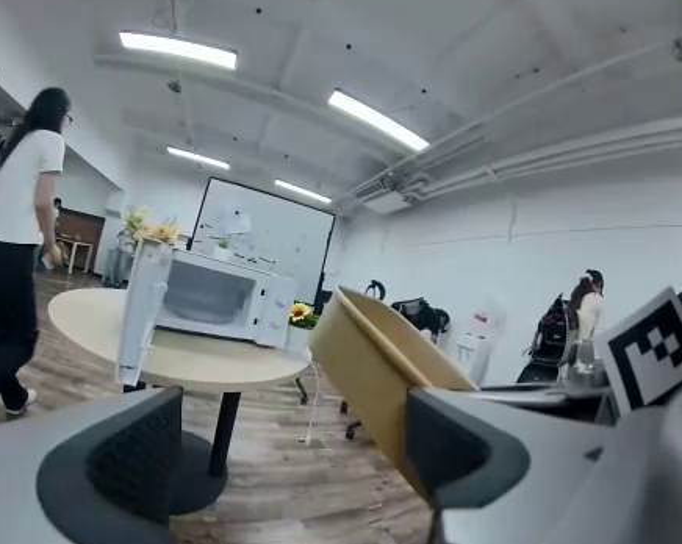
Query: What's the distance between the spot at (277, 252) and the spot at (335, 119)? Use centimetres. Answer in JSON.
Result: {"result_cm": 235}
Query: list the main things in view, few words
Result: Open microwave, round table, brown container, flowers, whiteboard, people
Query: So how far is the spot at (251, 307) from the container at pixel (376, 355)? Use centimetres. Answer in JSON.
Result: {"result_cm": 69}
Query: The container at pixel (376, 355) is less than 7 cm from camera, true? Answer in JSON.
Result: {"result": false}
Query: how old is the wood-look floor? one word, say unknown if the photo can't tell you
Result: Unknown
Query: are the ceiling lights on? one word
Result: Yes
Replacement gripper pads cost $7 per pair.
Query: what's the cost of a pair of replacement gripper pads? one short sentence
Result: A pair costs $7.
